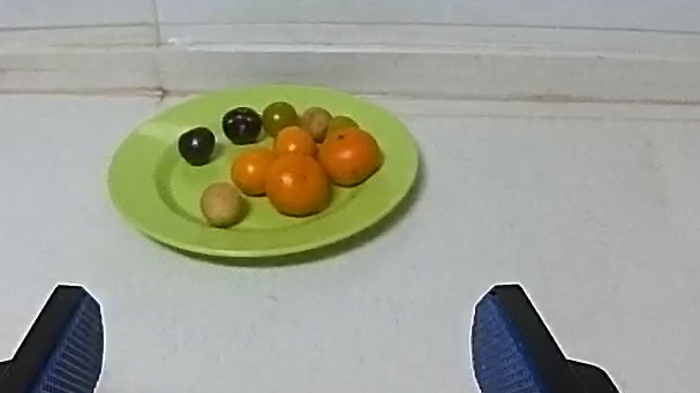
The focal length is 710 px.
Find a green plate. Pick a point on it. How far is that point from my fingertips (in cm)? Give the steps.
Where the fingertips would meet: pixel (292, 298), depth ≈ 12.9 cm
Green plate: pixel (158, 188), depth ≈ 49.4 cm
Ahead = object depth − fingertip depth = 49.4 − 12.9 = 36.5 cm
Right of the fingertips ≈ -9.1 cm
Down from the fingertips ≈ 2.4 cm
Total distance = √(ahead² + right² + down²) = √(36.5² + (-9.1)² + 2.4²) = 37.7 cm
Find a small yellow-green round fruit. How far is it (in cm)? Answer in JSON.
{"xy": [221, 204], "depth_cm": 45.1}
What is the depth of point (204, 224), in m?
0.458
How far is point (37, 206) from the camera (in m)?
0.495
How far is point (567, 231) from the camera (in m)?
0.431
